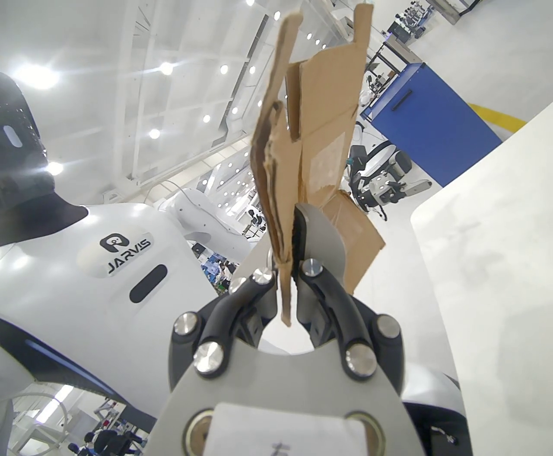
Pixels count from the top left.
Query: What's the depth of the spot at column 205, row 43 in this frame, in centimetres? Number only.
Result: 409.2
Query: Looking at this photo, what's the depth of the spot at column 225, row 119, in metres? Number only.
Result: 6.125
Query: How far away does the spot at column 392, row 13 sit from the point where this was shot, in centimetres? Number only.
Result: 479.2
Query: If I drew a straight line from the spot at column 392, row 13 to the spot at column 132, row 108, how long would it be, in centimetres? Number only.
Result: 641.7
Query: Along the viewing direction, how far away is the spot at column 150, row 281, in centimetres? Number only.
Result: 31.0
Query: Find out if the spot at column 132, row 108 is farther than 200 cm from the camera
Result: Yes.
